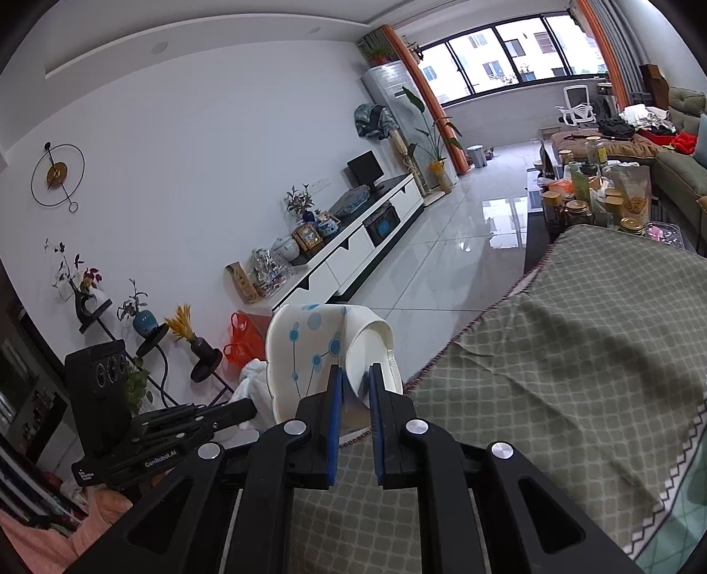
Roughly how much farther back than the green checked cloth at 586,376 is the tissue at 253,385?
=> I'd say 2.9 inches.
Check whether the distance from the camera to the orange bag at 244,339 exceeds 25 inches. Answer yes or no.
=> Yes.
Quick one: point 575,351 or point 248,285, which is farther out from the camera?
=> Point 248,285 is further away.
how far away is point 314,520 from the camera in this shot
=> Depth: 5.6 inches.
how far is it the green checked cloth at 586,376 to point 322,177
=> Close to 92.2 inches.
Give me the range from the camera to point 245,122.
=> Roughly 67.7 inches.
